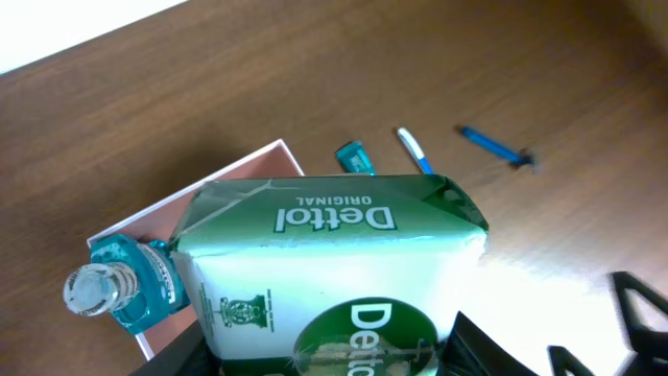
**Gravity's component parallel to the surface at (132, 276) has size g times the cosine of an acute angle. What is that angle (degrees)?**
~0 deg

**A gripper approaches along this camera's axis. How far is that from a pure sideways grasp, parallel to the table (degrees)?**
~75 deg

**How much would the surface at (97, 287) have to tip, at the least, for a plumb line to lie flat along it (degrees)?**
~89 deg

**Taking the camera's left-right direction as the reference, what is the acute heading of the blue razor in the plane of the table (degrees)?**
~17 deg

